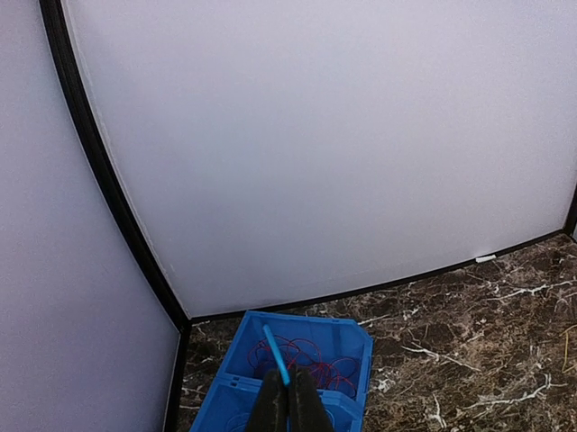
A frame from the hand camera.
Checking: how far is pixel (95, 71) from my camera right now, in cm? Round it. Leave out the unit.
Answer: 44
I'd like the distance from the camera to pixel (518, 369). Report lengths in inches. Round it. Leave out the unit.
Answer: 16
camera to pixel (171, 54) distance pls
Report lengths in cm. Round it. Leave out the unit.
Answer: 44
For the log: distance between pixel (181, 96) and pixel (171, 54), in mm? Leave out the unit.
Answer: 77
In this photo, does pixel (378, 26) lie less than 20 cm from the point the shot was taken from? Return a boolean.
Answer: false
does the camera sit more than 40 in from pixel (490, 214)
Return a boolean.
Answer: false
